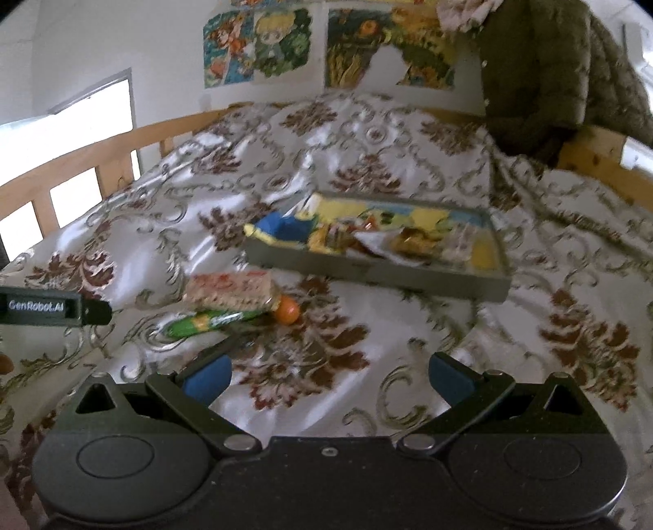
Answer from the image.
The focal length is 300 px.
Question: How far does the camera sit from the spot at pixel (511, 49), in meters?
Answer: I'd say 0.580 meters.

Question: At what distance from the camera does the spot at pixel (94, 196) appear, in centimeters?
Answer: Close to 52.6 centimeters.

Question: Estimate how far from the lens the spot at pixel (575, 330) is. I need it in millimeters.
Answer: Approximately 267 millimeters.

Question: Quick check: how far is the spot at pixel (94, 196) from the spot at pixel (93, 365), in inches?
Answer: It's about 20.8 inches.

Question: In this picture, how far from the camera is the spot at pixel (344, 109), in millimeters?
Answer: It's roughly 776 millimeters from the lens.

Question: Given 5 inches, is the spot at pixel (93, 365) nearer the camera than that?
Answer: no

